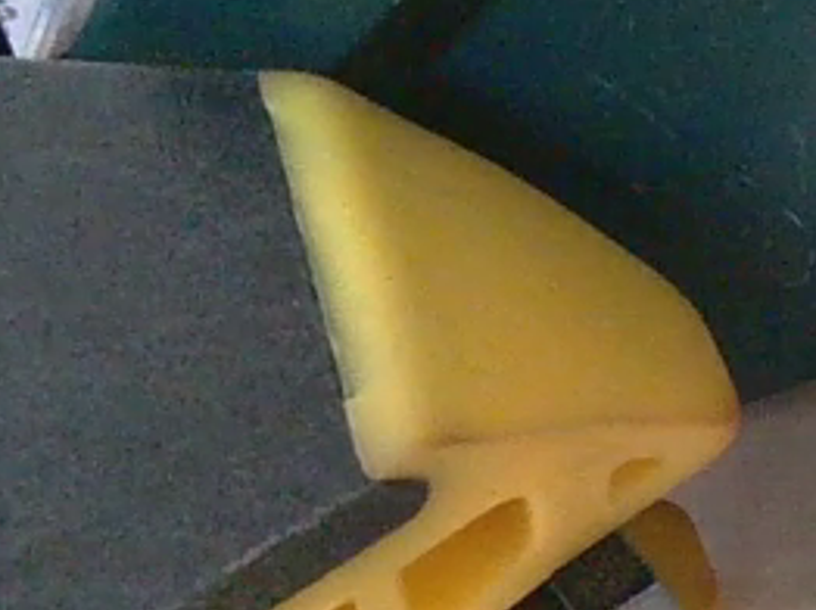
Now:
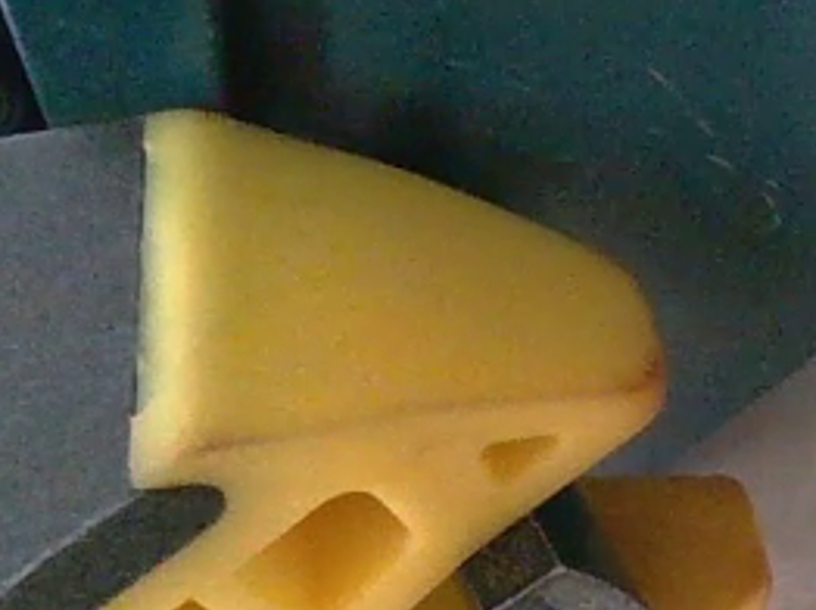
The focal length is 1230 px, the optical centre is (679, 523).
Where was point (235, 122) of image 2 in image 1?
moved
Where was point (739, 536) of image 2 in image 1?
moved
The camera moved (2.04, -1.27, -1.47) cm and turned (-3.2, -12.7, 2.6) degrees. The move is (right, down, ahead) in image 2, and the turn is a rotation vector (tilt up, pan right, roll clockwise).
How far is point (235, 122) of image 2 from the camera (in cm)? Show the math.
Match in image 1: it moved, so can't triangulate
Estimated depth: about 8.4 cm
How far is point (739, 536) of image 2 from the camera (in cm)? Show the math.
Match in image 1: it moved, so can't triangulate
Estimated depth: about 11.9 cm
